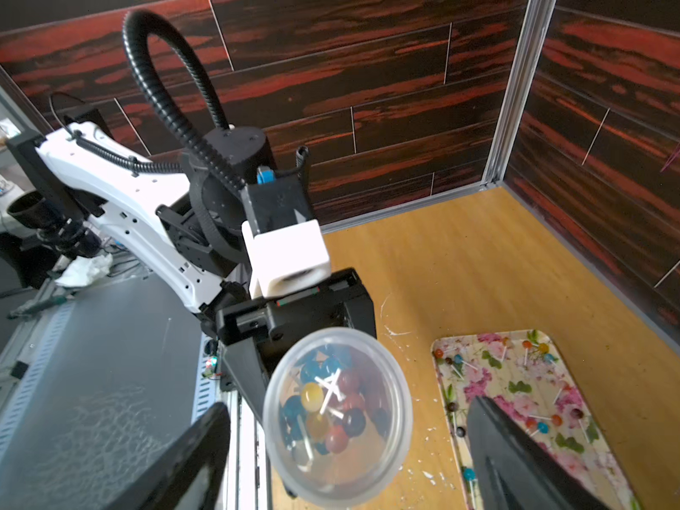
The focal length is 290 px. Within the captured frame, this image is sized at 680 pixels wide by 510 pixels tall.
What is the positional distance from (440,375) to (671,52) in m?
0.581

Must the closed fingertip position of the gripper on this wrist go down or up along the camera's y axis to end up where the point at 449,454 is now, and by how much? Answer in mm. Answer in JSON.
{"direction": "down", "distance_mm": 232}

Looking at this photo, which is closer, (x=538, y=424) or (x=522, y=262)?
(x=538, y=424)

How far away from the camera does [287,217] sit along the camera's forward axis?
0.135 meters

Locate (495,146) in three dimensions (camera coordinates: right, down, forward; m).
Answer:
(0.435, -0.282, 0.790)

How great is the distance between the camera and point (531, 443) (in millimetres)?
75

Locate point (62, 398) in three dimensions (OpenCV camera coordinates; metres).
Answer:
(-0.549, 0.264, 0.574)

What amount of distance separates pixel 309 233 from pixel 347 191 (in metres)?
0.688

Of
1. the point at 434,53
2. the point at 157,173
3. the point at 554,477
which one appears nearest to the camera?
the point at 554,477

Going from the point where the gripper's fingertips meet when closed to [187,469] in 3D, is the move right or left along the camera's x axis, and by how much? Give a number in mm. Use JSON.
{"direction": "left", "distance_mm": 41}

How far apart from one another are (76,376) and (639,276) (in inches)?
44.67

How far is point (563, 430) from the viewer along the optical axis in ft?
1.400

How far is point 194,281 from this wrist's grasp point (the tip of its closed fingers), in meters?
0.428

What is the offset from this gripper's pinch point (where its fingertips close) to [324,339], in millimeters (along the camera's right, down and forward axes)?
(-8, -17, 23)

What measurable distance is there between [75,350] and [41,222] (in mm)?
341

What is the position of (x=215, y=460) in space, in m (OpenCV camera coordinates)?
(-0.038, 0.058, 0.088)

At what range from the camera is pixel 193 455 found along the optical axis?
7.6 cm

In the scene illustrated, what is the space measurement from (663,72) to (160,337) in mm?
1009

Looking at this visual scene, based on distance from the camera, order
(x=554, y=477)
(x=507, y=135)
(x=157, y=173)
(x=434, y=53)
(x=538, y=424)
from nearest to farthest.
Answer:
(x=554, y=477)
(x=157, y=173)
(x=538, y=424)
(x=434, y=53)
(x=507, y=135)

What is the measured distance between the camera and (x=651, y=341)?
1.616 feet

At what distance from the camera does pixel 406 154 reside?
30.13 inches

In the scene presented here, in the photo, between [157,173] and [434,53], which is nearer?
[157,173]

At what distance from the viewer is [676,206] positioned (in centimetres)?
44.9

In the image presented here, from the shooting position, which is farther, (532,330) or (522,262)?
(522,262)

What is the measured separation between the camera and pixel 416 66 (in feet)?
2.050

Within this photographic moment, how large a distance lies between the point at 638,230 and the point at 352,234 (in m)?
0.572

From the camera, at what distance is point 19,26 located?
0.453 m
